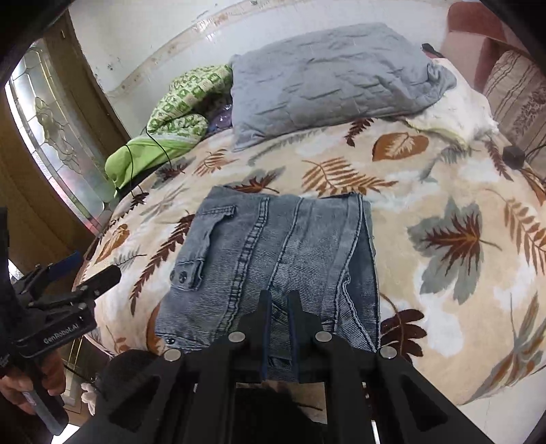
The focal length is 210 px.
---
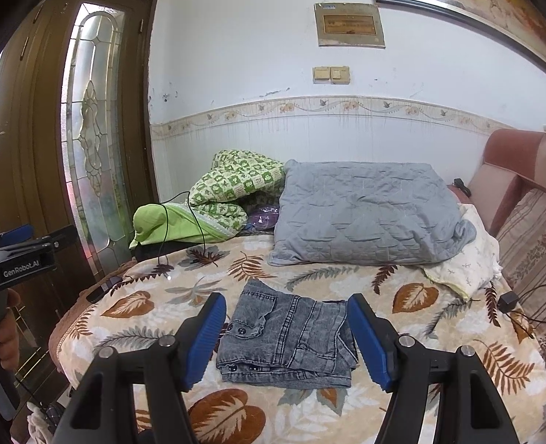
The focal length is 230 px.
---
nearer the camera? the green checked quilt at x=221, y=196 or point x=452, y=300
point x=452, y=300
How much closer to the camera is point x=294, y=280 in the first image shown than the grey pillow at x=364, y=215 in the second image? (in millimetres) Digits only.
444
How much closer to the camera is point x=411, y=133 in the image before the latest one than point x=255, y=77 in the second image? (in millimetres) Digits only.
609
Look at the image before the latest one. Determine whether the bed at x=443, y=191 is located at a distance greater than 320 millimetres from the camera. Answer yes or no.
No.
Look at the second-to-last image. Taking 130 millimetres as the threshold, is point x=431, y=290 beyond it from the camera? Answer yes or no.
Yes.
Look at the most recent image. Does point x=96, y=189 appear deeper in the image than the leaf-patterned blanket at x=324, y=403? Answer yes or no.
Yes.
